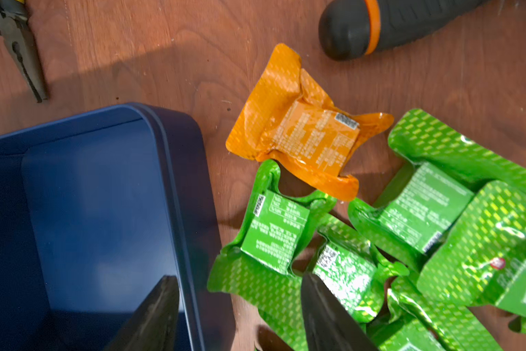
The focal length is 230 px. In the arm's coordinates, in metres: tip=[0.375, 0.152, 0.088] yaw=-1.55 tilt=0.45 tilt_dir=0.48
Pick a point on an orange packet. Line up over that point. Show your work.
Orange packet: pixel (292, 128)
Going straight down, the gripper lands at: (262, 240)
Error right in the picture ~ 0.017 m
Error up in the picture ~ 0.066 m
Picture right, in the arm's axes = (cos(yaw), sin(yaw)) = (cos(-1.55), sin(-1.55)) = (0.021, -1.000)
Picture up, in the arm's axes = (-sin(yaw), cos(yaw)) = (1.000, 0.021)
Move = error right * picture right + error up * picture up = 0.017 * (0.021, -1.000) + 0.066 * (1.000, 0.021) = (0.066, -0.016) m
Goal = tip + move = (0.375, 0.152) + (0.066, -0.016) = (0.441, 0.136) m
Distance to move = sqrt(0.066**2 + (-0.016)**2) = 0.068 m
Lined up before the move (within 0.02 m)? 0.068 >= 0.02, so no
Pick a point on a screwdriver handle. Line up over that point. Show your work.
Screwdriver handle: pixel (411, 0)
Going straight down, the gripper lands at: (262, 240)
Error right in the picture ~ 0.074 m
Error up in the picture ~ 0.122 m
Picture right, in the arm's axes = (cos(yaw), sin(yaw)) = (cos(-1.55), sin(-1.55)) = (0.021, -1.000)
Picture up, in the arm's axes = (-sin(yaw), cos(yaw)) = (1.000, 0.021)
Move = error right * picture right + error up * picture up = 0.074 * (0.021, -1.000) + 0.122 * (1.000, 0.021) = (0.124, -0.071) m
Goal = tip + move = (0.375, 0.152) + (0.124, -0.071) = (0.499, 0.081) m
Distance to move = sqrt(0.124**2 + (-0.071)**2) = 0.143 m
Lined up before the move (within 0.02 m)? 0.143 >= 0.02, so no
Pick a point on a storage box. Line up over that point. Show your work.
Storage box: pixel (75, 203)
Going straight down, the gripper lands at: (262, 240)
Error right in the picture ~ -0.172 m
Error up in the picture ~ 0.006 m
Picture right, in the arm's axes = (cos(yaw), sin(yaw)) = (cos(-1.55), sin(-1.55)) = (0.021, -1.000)
Picture up, in the arm's axes = (-sin(yaw), cos(yaw)) = (1.000, 0.021)
Move = error right * picture right + error up * picture up = -0.172 * (0.021, -1.000) + 0.006 * (1.000, 0.021) = (0.002, 0.172) m
Goal = tip + move = (0.375, 0.152) + (0.002, 0.172) = (0.377, 0.324) m
Distance to move = sqrt(0.002**2 + 0.172**2) = 0.172 m
Lined up before the move (within 0.02 m)? 0.172 >= 0.02, so no
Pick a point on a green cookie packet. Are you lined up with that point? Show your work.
Green cookie packet: pixel (406, 342)
Going straight down, the gripper lands at: (262, 240)
Error right in the picture ~ 0.086 m
Error up in the picture ~ -0.053 m
Picture right, in the arm's axes = (cos(yaw), sin(yaw)) = (cos(-1.55), sin(-1.55)) = (0.021, -1.000)
Picture up, in the arm's axes = (-sin(yaw), cos(yaw)) = (1.000, 0.021)
Move = error right * picture right + error up * picture up = 0.086 * (0.021, -1.000) + (-0.053) * (1.000, 0.021) = (-0.051, -0.087) m
Goal = tip + move = (0.375, 0.152) + (-0.051, -0.087) = (0.324, 0.065) m
Distance to move = sqrt((-0.051)**2 + (-0.087)**2) = 0.101 m
Lined up (within 0.02 m)? 0.101 >= 0.02, so no
